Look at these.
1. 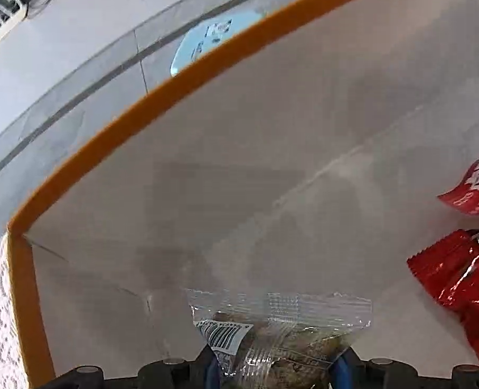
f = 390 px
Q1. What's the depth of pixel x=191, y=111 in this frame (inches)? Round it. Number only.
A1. 6

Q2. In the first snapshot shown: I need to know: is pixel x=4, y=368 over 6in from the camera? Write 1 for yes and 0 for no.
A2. 1

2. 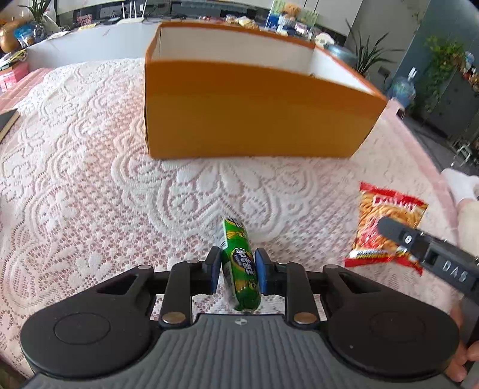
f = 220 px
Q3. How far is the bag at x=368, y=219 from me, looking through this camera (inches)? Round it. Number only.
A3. 7

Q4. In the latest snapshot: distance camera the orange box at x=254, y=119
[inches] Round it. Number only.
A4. 8

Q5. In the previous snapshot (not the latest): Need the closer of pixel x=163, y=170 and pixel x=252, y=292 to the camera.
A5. pixel x=163, y=170

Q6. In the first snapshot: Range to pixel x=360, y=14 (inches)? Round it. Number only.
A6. 6

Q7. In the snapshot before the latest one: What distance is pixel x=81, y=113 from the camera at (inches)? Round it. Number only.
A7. 46

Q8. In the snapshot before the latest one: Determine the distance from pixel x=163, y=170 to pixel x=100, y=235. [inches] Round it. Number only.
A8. 2

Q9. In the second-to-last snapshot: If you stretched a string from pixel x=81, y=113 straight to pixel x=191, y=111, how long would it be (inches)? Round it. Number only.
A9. 45

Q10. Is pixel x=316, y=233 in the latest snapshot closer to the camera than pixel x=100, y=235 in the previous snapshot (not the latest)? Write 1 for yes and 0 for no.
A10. 0

